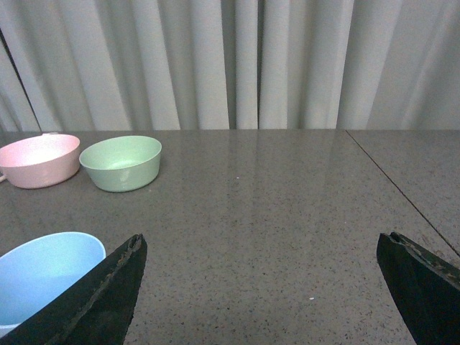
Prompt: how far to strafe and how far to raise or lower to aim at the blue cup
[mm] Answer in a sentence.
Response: Relative to where the gripper currently aims, the blue cup lies 156 millimeters left and 104 millimeters down.

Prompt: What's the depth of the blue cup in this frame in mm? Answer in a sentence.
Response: The blue cup has a depth from the camera of 221 millimeters.

